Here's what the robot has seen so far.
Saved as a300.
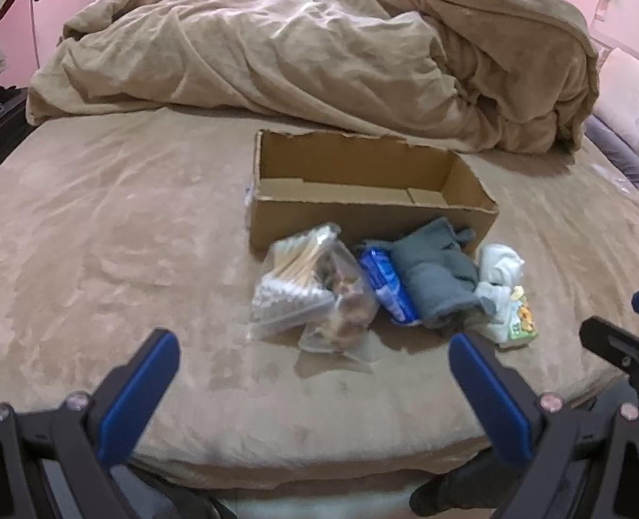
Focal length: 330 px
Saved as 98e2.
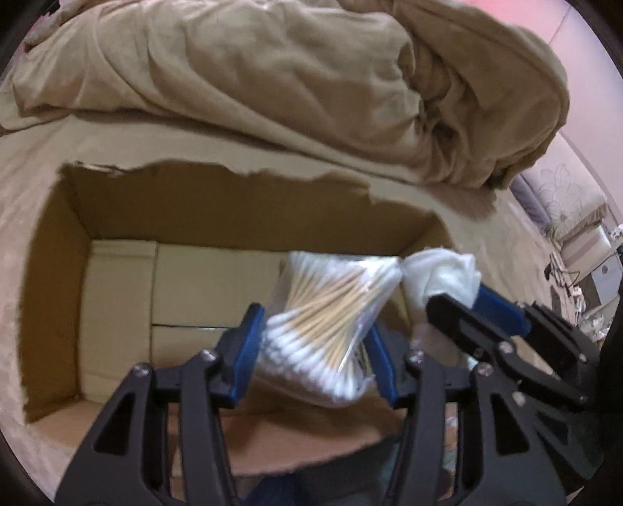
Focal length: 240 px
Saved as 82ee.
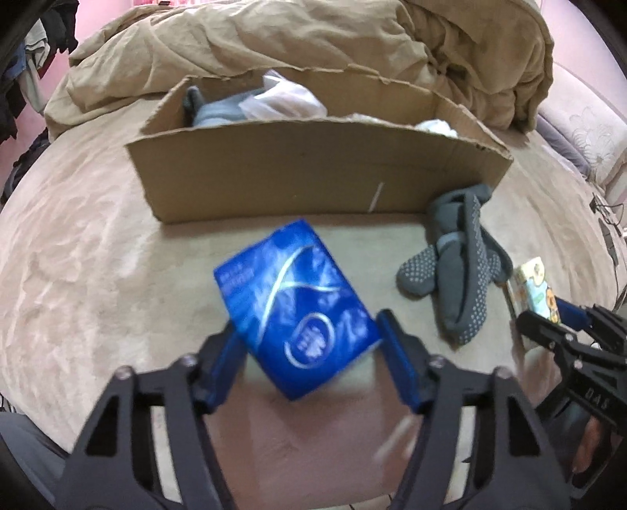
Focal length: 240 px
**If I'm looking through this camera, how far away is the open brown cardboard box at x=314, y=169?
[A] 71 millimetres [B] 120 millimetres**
[B]

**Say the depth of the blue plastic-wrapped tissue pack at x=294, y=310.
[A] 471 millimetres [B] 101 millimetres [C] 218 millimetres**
[B]

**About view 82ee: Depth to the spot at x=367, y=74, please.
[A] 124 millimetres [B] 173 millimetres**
[B]

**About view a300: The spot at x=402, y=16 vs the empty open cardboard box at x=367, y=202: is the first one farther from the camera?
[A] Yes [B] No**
[A]

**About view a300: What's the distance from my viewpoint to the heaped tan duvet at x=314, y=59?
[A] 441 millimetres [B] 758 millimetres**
[A]

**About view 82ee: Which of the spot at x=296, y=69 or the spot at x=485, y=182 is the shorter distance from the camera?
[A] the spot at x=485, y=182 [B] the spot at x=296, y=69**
[A]

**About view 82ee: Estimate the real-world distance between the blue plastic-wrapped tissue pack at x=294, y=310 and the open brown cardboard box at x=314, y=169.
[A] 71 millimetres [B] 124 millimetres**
[A]

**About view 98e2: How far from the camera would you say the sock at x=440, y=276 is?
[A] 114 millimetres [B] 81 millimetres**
[A]

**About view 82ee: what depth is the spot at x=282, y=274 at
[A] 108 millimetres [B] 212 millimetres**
[A]

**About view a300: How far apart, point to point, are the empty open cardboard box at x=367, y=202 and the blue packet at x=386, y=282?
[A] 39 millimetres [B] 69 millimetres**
[B]

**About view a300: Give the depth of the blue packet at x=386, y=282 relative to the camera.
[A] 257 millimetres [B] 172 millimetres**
[A]

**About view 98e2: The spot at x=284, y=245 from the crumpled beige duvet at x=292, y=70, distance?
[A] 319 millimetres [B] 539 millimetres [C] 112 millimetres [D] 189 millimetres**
[D]

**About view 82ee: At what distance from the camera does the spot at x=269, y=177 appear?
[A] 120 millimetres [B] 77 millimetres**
[A]

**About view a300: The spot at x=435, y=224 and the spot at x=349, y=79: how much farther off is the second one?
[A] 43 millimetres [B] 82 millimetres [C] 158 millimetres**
[C]

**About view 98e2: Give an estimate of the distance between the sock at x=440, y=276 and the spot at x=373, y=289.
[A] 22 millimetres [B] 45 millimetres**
[B]

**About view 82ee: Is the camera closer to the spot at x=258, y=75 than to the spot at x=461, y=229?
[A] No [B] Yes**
[A]

